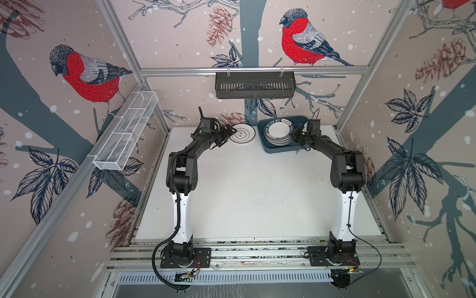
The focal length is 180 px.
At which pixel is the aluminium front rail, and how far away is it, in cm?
(228, 255), 75.6 cm
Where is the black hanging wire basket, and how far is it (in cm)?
(243, 85), 107.5 cm
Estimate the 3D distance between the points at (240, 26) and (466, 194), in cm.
100.2
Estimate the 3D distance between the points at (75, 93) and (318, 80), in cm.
109.1
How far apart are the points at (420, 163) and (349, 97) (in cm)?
54.1
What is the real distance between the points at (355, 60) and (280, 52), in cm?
38.5
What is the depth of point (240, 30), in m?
0.833
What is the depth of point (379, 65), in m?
0.903
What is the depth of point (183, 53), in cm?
90.0
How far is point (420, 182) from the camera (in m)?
0.674
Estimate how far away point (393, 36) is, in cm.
80.4
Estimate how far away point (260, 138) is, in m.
1.098
